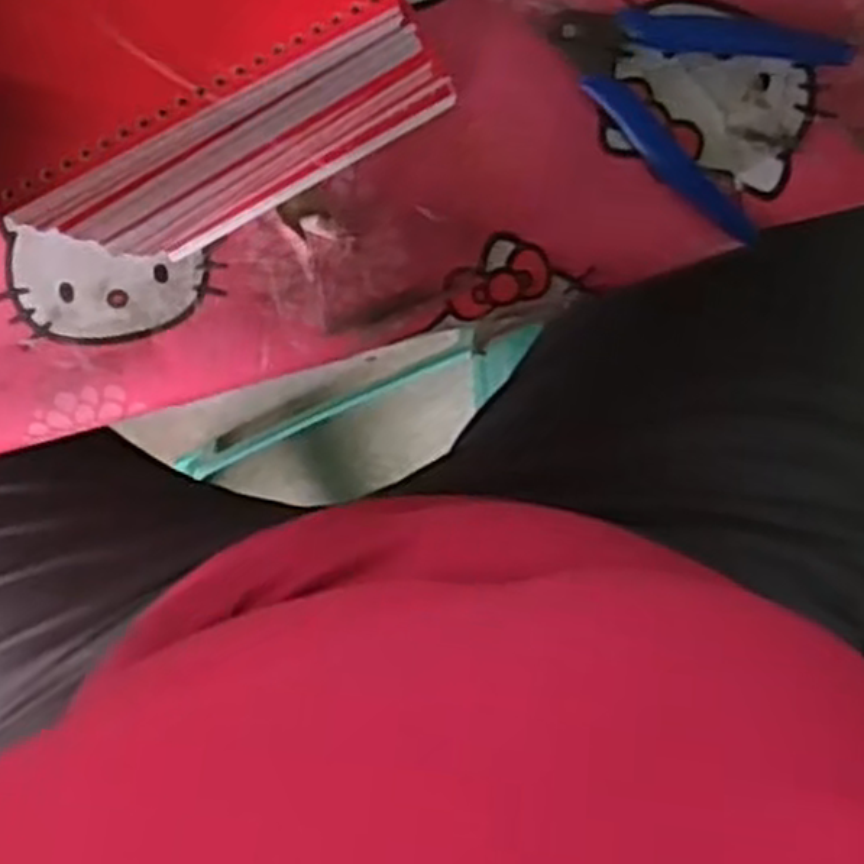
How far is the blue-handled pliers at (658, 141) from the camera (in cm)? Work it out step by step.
Opposite edges: (545, 24), (852, 55)
True size parallel to the image plane ~ 12.2 cm
Size in the image = sqrt((852 - 545)**2 + (55 - 24)**2) = 309 px
Focal length ~ 1140 px
Depth = focal length * true size / size in the image = 1140 * 12.2 / 309 = 45.0 cm
